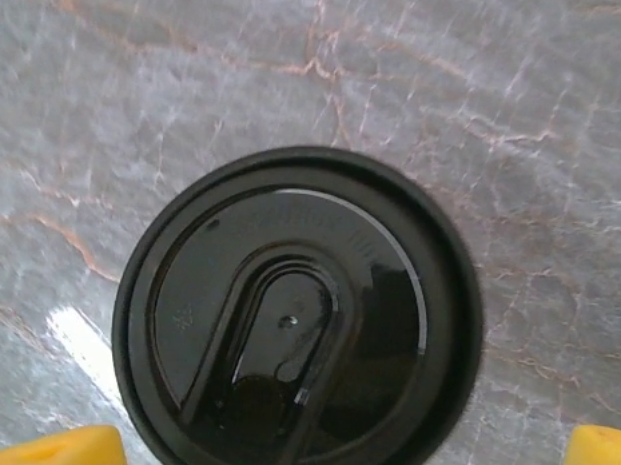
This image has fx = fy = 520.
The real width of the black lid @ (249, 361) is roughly 0.09 m.
